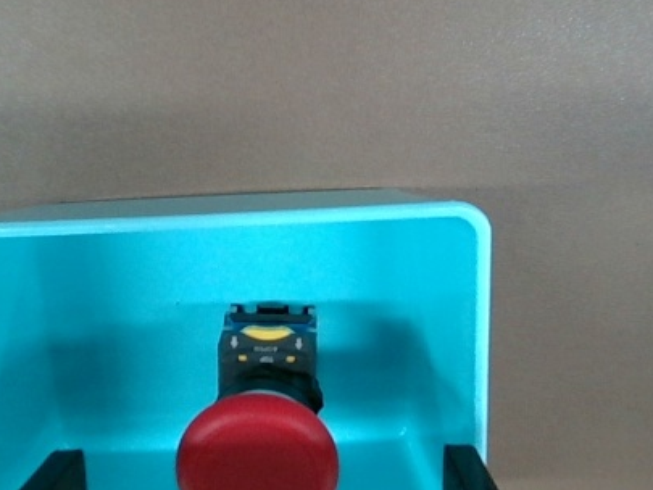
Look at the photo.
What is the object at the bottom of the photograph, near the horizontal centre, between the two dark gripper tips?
It is a push button with a red, rounded cap and a black body.

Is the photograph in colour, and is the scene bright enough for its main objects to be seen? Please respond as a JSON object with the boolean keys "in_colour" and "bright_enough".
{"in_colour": true, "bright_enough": true}

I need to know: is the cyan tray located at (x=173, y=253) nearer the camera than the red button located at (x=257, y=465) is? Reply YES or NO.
NO

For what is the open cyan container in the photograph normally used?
Holding or storing items

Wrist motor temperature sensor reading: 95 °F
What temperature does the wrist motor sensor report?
The wrist motor sensor reports a temperature of 95 °F.

